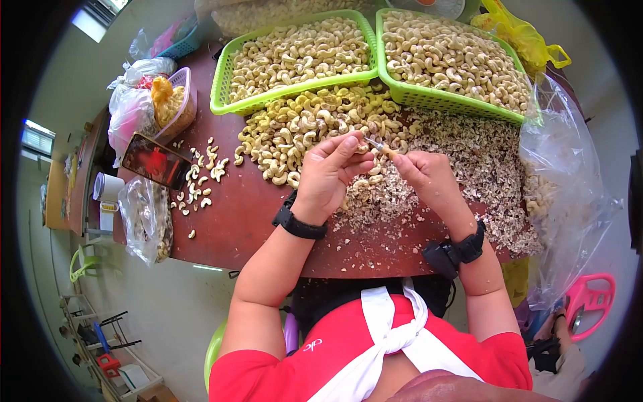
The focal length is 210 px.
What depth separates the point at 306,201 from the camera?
0.823 ft

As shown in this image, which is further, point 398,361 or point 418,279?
point 418,279

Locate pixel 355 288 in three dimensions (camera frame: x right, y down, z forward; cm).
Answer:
(4.7, 16.4, 36.6)

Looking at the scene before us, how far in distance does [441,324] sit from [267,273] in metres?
0.25

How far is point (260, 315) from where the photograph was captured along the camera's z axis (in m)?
0.24

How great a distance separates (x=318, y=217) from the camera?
0.27 metres

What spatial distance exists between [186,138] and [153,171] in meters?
0.14

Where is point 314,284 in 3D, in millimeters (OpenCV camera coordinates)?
(-34, 165, 389)

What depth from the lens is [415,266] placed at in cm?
30.6

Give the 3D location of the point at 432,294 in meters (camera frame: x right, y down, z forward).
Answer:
(0.229, 0.207, 0.390)

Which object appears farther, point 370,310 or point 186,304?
point 186,304

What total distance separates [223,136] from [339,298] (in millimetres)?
414

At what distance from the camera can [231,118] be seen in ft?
1.30

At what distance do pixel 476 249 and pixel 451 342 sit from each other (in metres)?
0.13

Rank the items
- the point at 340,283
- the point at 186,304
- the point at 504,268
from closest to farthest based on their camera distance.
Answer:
the point at 340,283
the point at 504,268
the point at 186,304

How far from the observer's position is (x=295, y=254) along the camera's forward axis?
0.27 meters

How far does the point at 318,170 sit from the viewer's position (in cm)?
24.5

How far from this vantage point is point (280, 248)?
26.8 cm

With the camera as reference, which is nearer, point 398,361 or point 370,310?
point 398,361

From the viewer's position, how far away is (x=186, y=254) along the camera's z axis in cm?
36.0

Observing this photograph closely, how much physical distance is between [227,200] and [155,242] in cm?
18.4

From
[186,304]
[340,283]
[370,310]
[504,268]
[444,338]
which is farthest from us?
[186,304]

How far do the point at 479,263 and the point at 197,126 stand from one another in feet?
2.09
